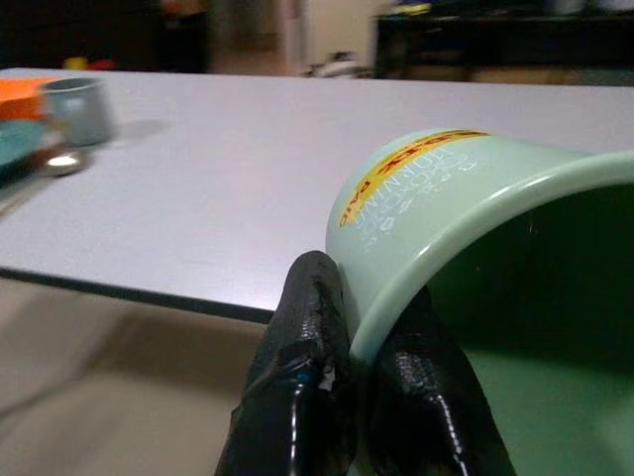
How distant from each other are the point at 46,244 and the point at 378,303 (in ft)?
1.249

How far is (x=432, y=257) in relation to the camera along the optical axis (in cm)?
6.1

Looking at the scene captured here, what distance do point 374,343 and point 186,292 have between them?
0.253 meters

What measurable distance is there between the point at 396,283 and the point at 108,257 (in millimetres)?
329

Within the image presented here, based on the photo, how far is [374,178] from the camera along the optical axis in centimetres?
10.0

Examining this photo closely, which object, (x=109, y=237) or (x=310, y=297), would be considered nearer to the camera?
(x=310, y=297)

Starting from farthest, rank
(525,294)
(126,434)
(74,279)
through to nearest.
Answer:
(126,434), (74,279), (525,294)

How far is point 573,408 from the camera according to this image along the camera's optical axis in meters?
0.110

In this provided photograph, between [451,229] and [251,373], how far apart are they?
3.7 centimetres

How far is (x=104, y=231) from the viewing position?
36.7 centimetres

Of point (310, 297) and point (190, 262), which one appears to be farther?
point (190, 262)

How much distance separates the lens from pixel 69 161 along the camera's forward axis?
18.74 inches

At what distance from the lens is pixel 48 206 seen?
0.407 meters

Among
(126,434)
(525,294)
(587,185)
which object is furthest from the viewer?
(126,434)

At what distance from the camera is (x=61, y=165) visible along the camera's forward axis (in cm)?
46.8

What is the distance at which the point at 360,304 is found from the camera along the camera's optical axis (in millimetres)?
69

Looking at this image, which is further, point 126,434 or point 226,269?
point 126,434

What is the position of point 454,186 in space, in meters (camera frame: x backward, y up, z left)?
(-0.072, 0.009, -0.025)

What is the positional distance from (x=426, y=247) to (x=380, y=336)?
0.052ft

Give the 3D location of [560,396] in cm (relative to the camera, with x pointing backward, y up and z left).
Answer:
(-11.2, -4.4, -6.8)

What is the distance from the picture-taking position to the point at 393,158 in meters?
0.101

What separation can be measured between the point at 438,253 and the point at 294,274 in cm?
3.1

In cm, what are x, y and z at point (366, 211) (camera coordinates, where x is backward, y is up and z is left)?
(-9.3, 0.6, -1.1)
